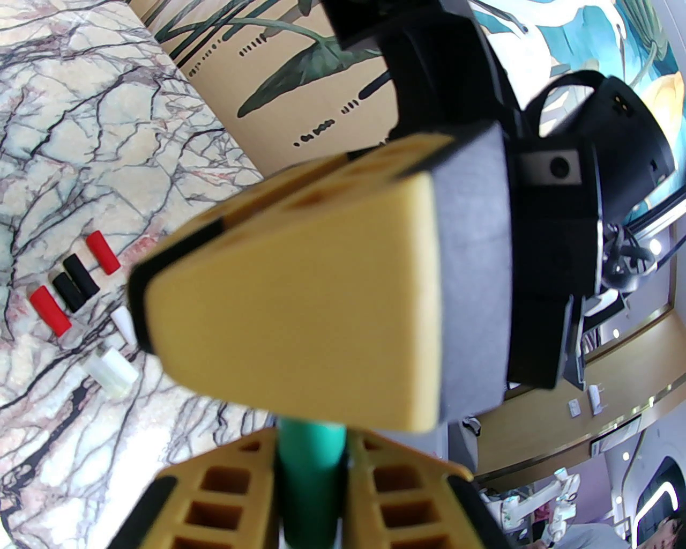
(1) Please report the distance between the lens and the point at (330,67).
A: 272mm
B: 516mm
Solution: B
(2) Of the point at (313,63) and the point at (110,387), which sits deeper in the scene?
A: the point at (110,387)
B: the point at (313,63)
Solution: B
(3) So how far away from us is the point at (335,123) in this picture?
A: 1690mm
B: 977mm
C: 327mm
D: 565mm
Solution: D
(4) Which is closer: the point at (547,399), the point at (534,366)?
A: the point at (547,399)
B: the point at (534,366)
Solution: B
(5) Give me the range from the camera to the point at (550,284).
A: 75mm
B: 133mm
C: 42mm
Solution: A
